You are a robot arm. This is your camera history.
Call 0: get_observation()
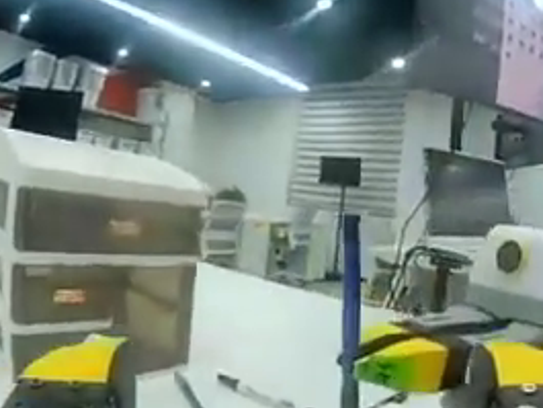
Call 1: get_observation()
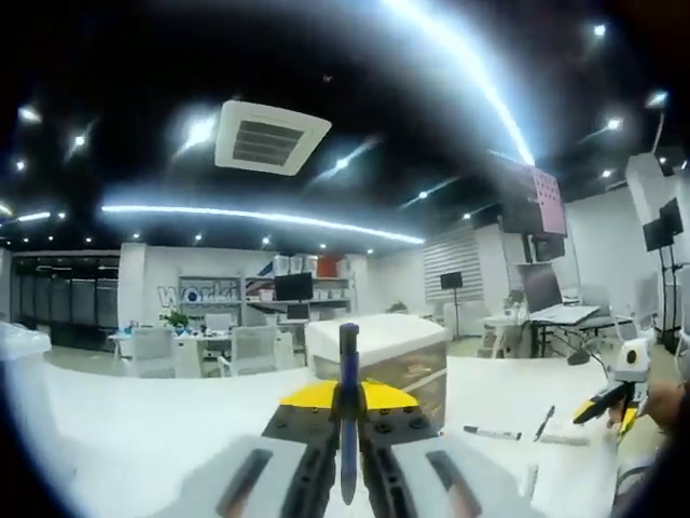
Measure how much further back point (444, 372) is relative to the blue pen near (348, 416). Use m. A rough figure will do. 0.30 metres
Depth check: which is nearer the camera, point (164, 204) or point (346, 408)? point (346, 408)
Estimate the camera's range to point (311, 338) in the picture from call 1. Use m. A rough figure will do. 0.40 metres
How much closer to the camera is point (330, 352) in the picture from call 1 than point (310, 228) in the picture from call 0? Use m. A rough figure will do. 4.58 metres
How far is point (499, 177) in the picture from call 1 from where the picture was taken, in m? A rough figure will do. 0.70 metres
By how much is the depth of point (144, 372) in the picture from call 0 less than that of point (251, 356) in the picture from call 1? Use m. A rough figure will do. 1.31 metres
